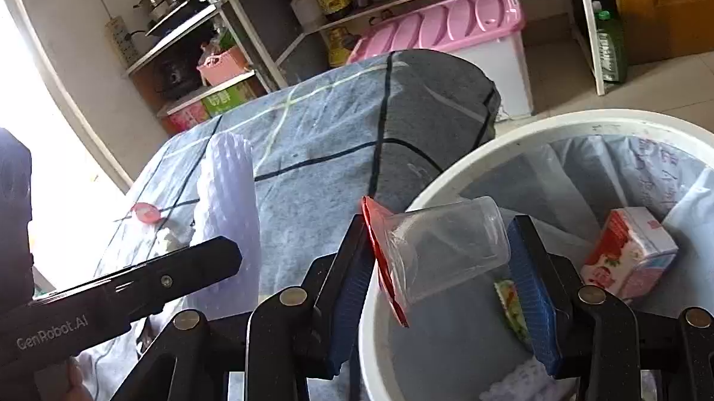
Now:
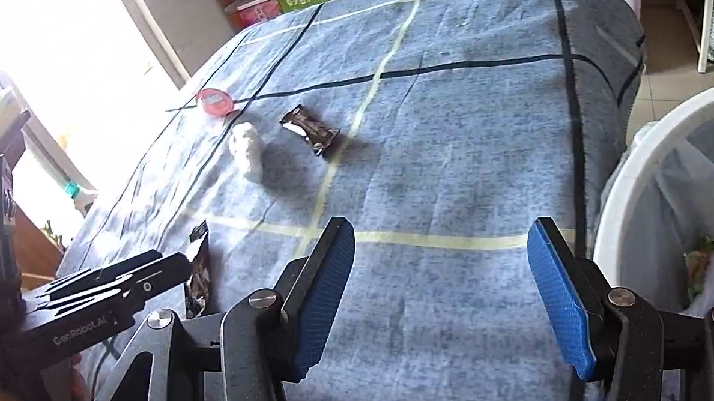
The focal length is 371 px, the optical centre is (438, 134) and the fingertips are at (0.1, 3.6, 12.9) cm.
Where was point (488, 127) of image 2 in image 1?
[312, 213]
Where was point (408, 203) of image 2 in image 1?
[261, 274]
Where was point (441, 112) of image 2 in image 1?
[285, 205]
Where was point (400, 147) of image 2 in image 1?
[259, 235]
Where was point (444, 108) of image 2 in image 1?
[287, 202]
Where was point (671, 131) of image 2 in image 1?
[435, 194]
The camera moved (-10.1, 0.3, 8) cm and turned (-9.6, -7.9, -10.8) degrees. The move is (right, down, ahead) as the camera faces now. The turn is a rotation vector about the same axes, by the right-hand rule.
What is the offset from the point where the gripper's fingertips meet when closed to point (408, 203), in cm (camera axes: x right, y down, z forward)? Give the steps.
In image 1: (261, 274)
Lens distortion: too large to triangulate
Estimated depth: about 20.9 cm
Right of the camera = (x - centre x) * depth / focal length = (408 - 438) * 20.9 / 371 = -1.7 cm
Down from the camera = (y - centre y) * depth / focal length = (203 - 134) * 20.9 / 371 = 3.9 cm
Offset = (right, down, depth) - fingertips = (-1.7, 3.9, 20.9) - (0.1, 3.6, 12.9) = (-1.8, 0.3, 8.0) cm
Would the fingertips close on that exact spot? no
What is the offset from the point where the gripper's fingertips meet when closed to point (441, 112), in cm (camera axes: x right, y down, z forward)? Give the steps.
In image 1: (285, 205)
Lens distortion: too large to triangulate
Estimated depth: about 25.7 cm
Right of the camera = (x - centre x) * depth / focal length = (441 - 438) * 25.7 / 371 = 0.2 cm
Down from the camera = (y - centre y) * depth / focal length = (112 - 134) * 25.7 / 371 = -1.5 cm
Offset = (right, down, depth) - fingertips = (0.2, -1.5, 25.7) - (0.1, 3.6, 12.9) = (0.1, -5.1, 12.8) cm
Would the fingertips close on that exact spot? no
